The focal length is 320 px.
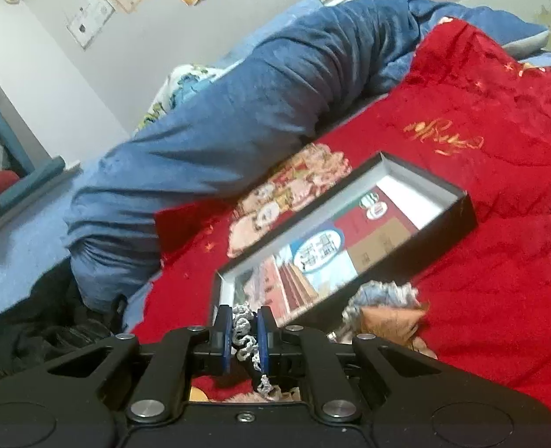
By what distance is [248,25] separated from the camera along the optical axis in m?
1.14

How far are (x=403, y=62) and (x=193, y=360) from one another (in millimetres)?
879

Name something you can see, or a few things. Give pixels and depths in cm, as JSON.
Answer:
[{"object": "box", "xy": [462, 217], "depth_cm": 27.4}, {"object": "red blanket", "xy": [510, 265], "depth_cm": 22.6}]

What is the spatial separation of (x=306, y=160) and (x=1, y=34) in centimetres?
160.9

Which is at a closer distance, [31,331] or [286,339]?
[286,339]

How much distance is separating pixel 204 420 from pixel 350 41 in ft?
2.82

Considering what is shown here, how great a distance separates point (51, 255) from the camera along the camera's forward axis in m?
0.94

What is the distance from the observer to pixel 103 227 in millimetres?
739

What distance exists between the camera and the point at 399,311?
0.763ft

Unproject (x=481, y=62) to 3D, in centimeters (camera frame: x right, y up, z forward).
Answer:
(42.1, 32.3, 49.9)

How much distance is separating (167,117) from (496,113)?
0.74 meters

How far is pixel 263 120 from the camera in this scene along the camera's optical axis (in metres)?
0.74

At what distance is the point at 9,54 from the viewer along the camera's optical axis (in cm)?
99.1

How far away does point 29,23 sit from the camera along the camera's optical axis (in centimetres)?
111.5

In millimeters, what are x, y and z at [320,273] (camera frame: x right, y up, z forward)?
(56, -60, 393)

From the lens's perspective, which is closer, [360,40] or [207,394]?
[207,394]

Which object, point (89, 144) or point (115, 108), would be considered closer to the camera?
point (89, 144)

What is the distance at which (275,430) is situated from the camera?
0.05 meters
